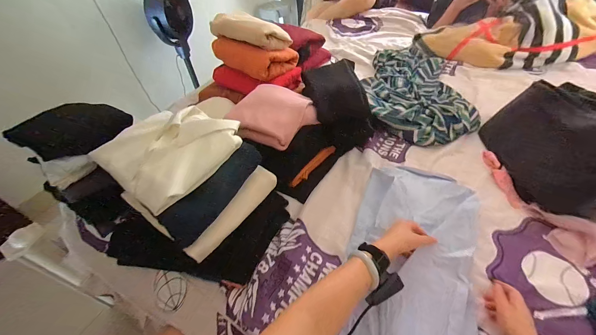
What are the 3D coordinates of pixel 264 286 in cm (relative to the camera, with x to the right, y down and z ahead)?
(-6.7, 24.0, 53.7)

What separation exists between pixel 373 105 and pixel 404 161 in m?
0.208

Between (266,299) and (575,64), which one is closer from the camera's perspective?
(266,299)

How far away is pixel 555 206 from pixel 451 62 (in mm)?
695

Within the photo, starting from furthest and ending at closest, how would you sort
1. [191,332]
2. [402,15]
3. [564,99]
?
[402,15], [564,99], [191,332]

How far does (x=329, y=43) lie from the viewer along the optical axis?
4.287 ft

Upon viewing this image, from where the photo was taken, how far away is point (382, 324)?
47.2 centimetres

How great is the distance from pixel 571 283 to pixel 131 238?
3.077 ft

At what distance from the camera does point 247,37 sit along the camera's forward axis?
804mm

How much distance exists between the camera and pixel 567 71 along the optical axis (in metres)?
0.953

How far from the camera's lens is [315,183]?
71.4 cm

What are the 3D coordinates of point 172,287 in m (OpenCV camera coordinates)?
(-0.276, 0.263, 0.586)

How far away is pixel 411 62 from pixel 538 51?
422 mm

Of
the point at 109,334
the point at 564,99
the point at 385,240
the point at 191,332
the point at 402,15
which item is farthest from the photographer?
the point at 402,15

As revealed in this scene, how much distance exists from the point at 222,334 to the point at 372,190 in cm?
44.7

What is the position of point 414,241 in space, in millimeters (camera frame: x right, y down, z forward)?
(231, 146, 529)

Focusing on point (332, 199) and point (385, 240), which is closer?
point (385, 240)

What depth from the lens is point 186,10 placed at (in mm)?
1492

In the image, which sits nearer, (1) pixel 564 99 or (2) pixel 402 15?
(1) pixel 564 99

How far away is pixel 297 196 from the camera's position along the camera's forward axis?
0.681 m

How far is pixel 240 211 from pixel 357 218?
270 mm

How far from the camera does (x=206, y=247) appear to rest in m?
0.499

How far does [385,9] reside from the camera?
4.780 ft
